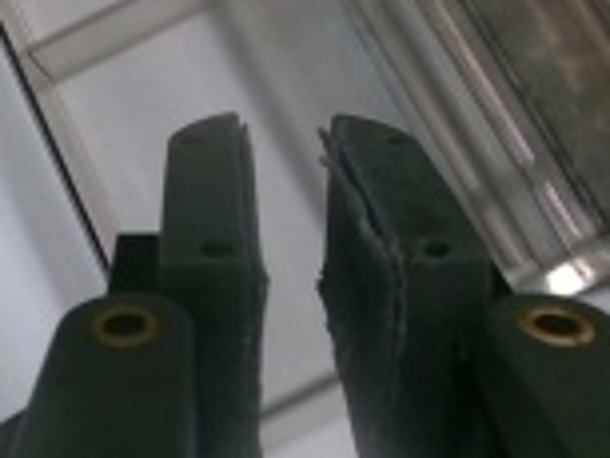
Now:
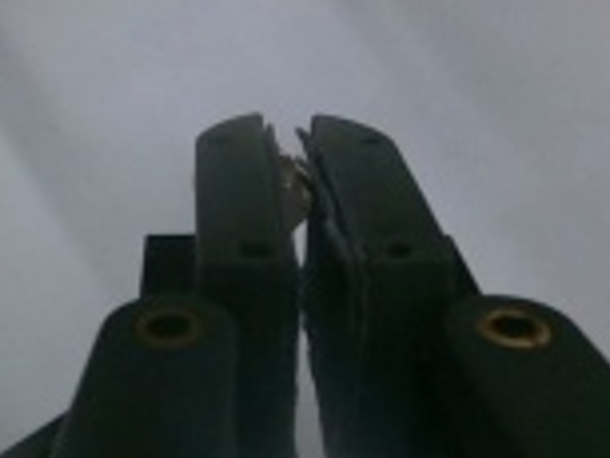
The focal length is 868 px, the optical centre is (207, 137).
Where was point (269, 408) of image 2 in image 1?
on the gripper
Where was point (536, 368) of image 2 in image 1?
on the gripper
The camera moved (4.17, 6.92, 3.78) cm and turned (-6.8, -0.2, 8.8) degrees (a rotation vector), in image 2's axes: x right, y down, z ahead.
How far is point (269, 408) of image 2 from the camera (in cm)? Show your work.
Match in image 1: it moves with the camera, so can't triangulate
Estimated depth ≈ 7.8 cm
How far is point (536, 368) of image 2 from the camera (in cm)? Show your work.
Match in image 1: it moves with the camera, so can't triangulate
Estimated depth ≈ 6.7 cm
